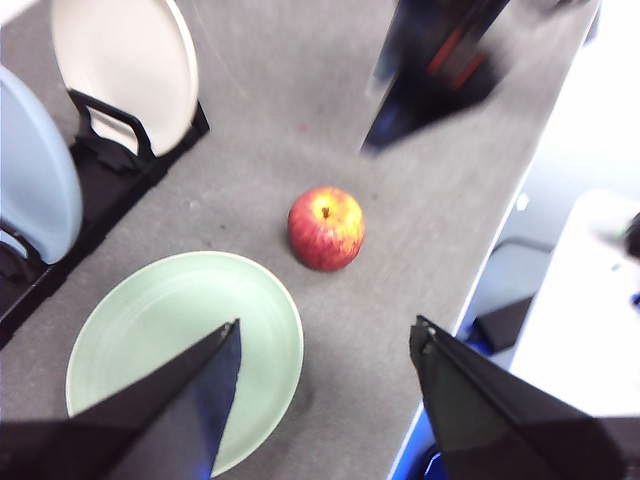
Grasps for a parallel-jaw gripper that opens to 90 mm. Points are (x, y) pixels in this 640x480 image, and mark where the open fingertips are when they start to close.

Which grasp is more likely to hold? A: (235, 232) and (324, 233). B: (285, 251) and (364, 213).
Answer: B

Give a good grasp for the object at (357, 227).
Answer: [[278, 238], [372, 225]]

